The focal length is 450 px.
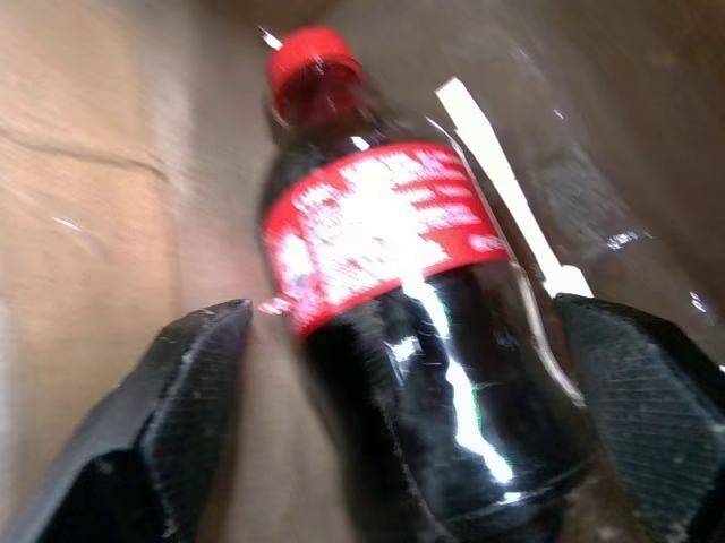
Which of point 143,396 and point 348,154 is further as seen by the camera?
point 348,154

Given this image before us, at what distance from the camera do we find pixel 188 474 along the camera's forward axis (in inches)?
2.73

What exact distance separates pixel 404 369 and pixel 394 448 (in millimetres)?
15

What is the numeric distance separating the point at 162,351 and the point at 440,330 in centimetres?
5.1

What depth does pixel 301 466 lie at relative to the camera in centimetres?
10.4

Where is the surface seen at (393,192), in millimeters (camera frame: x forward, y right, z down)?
(97, 8, -17)

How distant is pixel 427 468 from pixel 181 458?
0.043m

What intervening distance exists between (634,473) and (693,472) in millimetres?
12

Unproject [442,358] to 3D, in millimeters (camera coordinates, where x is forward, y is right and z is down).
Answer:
(87, 16, 17)

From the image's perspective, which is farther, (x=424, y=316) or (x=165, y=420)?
(x=424, y=316)

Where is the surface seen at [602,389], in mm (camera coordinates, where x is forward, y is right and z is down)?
(84, 46, 22)

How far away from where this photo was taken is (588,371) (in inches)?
3.47

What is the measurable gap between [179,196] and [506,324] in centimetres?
8.9

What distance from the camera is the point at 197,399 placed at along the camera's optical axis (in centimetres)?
7.3

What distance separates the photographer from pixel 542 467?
0.271 ft

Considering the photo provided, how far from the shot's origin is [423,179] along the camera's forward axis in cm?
9.9

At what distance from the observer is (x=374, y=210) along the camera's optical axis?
96 millimetres

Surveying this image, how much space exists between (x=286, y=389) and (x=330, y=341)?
0.084 ft

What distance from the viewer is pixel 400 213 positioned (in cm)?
9.5

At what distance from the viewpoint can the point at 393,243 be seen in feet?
0.307
